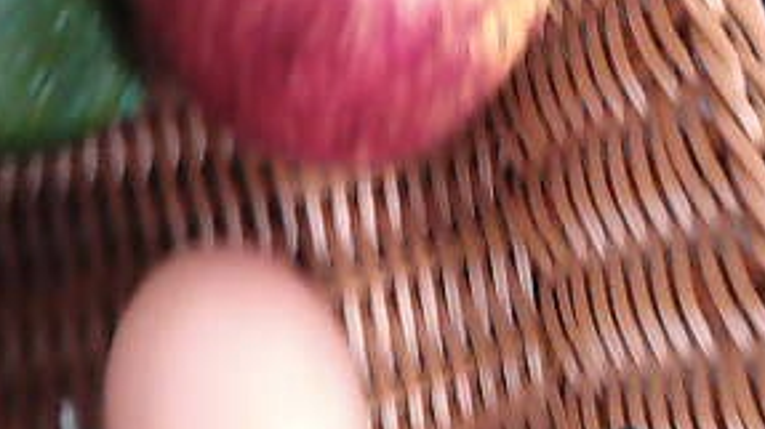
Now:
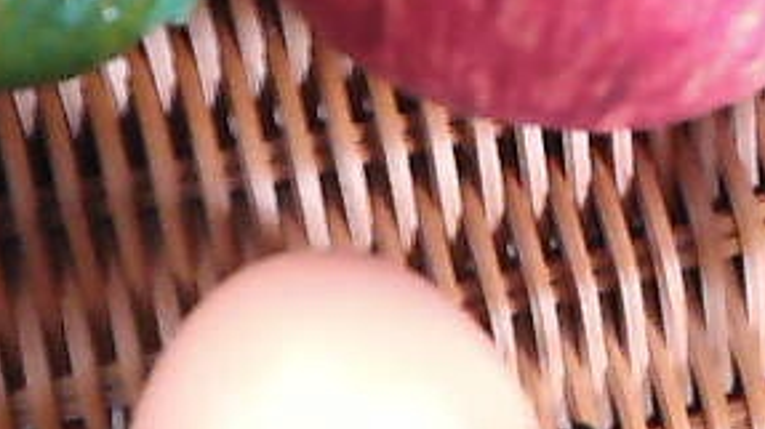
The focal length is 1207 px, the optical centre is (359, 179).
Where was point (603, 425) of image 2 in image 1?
[389, 368]
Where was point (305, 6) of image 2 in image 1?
[199, 98]
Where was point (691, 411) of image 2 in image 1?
[442, 363]
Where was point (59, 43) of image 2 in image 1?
[72, 121]
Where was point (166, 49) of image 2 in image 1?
[119, 144]
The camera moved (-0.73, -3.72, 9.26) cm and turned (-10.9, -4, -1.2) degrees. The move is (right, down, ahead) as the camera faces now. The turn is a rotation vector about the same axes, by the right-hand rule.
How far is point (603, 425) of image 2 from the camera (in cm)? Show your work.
Match in image 1: (389, 368)
Lens distortion: small
Corrected for the turn = (389, 368) rotated by (10.9, 4, 1.2) degrees = (471, 139)
Disparity in y = 139 - 425 = -286 px
Pixels from centre = 139 - 179 = -40 px
Depth = (focal length × move down - pixels from centre × move ahead) / disparity = (1207 × (-3.72) - (-40) × 9.26) / (-286) = (-4490.04 - (-370.4)) / (-286) = -4119.64 / (-286) = 14.4 cm
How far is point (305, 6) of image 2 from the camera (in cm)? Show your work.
Match in image 1: (199, 98)
Lens distortion: small
Corrected for the turn = (199, 98) rotated by (10.9, 4, 1.2) degrees = (285, -140)
Disparity in y = -140 - 6 = -146 px
Pixels from centre = -140 - 179 = -319 px
Depth = (focal length × move down - pixels from centre × move ahead) / disparity = (1207 × (-3.72) - (-319) × 9.26) / (-146) = (-4490.04 - (-2953.94)) / (-146) = -1536.1 / (-146) = 10.5 cm
